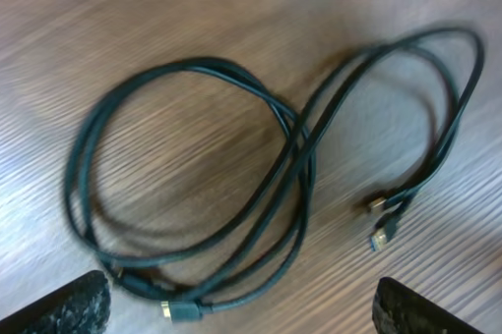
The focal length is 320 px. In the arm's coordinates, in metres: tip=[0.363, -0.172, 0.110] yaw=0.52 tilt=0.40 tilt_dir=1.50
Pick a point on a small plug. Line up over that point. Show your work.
Small plug: at (386, 227)
Going straight down, the gripper lands at: (202, 204)
Offset right in the image ≈ 0.125 m
Offset up in the image ≈ -0.016 m
Image right, in the arm's axes = (cos(yaw), sin(yaw)) = (cos(0.52), sin(0.52)) = (0.868, 0.497)
Image up, in the arm's axes = (-sin(yaw), cos(yaw)) = (-0.497, 0.868)
Move = offset right × image right + offset up × image up = 0.125 × (0.868, 0.497) + (-0.016) × (-0.497, 0.868) = (0.116, 0.048) m
Goal = tip + move = (0.363, -0.172) + (0.116, 0.048) = (0.479, -0.124) m
Distance to move = √(0.116² + 0.048²) = 0.126 m
Lined up already (within 0.02 m)? 0.126 ≥ 0.02, so no
